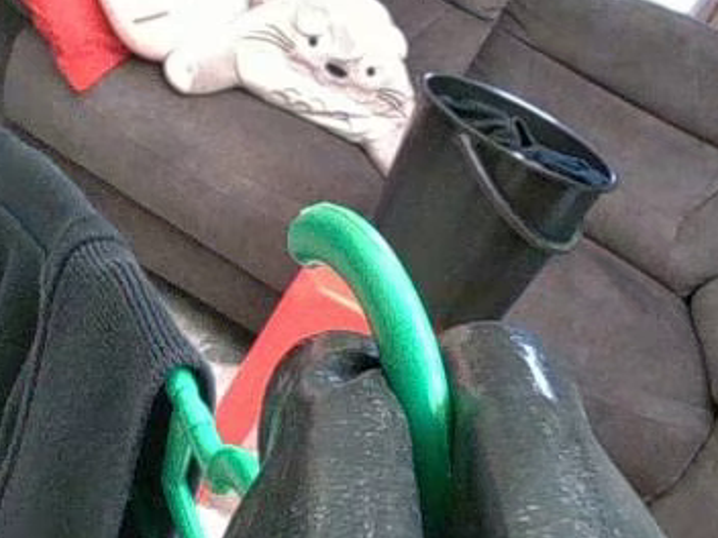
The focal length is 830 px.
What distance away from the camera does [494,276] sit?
3.342 ft

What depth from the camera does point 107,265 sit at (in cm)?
18.4

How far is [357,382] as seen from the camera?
7.9 centimetres

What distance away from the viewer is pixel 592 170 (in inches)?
40.11

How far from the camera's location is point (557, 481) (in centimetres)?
6.3

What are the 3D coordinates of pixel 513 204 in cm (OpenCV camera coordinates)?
(17.9, -7.4, 96.8)

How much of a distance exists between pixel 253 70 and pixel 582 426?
141.9 centimetres

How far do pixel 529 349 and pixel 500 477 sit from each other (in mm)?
22

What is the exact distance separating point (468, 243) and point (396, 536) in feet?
3.10

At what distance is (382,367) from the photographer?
8.2cm

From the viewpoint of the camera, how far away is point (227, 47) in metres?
1.42

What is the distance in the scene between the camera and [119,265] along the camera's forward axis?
0.606ft

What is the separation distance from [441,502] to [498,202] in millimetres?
901

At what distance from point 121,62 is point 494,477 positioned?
4.964 feet

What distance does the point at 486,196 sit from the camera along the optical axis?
960 mm

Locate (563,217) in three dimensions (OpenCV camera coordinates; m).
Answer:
(0.244, -0.061, 0.992)

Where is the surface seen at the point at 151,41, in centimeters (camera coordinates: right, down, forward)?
(-35.2, -38.5, 142.1)
